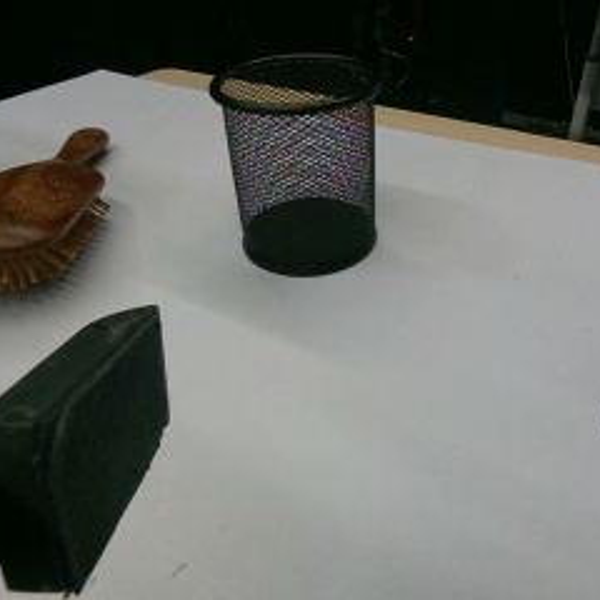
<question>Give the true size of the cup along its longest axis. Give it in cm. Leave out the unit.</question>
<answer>12.6</answer>
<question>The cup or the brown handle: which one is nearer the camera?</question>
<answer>cup</answer>
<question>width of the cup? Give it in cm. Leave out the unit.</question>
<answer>7.5</answer>
